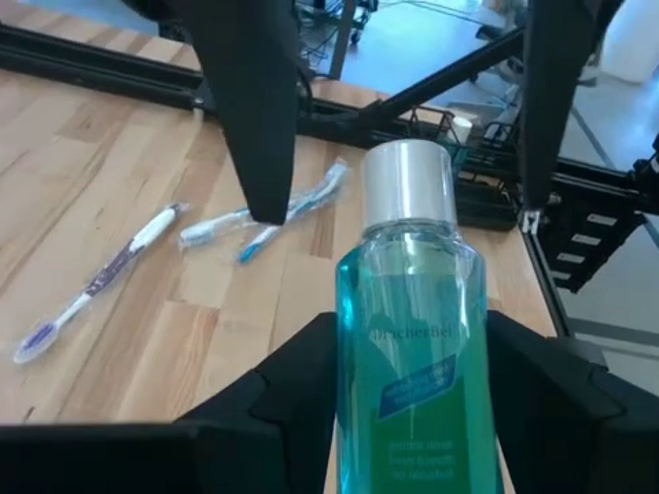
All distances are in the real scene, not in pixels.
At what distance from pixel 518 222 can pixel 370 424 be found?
1.683ft

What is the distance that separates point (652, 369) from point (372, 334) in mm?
1954

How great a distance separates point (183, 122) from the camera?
559 mm

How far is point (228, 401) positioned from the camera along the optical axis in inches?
2.54

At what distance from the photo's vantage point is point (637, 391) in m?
0.062

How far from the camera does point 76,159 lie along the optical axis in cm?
47.5

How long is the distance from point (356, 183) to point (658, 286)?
206.0 cm

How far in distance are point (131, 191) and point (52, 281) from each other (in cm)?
12.3

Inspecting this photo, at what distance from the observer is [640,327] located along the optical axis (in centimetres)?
170.9

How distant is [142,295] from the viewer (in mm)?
372

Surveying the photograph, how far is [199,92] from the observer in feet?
1.866

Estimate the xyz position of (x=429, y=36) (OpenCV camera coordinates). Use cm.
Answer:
(79.3, -167.5, 347.5)

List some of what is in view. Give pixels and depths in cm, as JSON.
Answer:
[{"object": "teal mouthwash bottle", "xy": [409, 330], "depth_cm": 8.8}]

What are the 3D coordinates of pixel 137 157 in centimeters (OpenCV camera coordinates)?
(-20.4, -9.6, 49.7)

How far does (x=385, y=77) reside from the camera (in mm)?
2745

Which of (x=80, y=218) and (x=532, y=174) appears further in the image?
(x=80, y=218)

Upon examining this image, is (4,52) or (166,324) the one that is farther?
(4,52)

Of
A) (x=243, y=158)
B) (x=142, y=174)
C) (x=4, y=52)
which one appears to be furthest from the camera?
(x=4, y=52)
